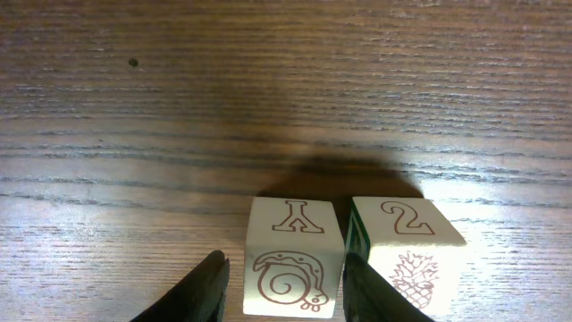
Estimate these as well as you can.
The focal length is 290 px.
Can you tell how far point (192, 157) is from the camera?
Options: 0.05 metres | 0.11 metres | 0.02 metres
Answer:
0.11 metres
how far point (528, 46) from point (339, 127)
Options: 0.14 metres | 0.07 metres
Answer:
0.07 metres
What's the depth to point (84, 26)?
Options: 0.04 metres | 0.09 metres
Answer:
0.09 metres
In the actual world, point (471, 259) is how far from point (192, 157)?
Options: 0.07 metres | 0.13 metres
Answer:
0.13 metres
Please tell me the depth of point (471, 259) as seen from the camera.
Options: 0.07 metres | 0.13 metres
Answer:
0.13 metres
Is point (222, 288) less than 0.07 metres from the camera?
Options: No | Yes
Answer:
No
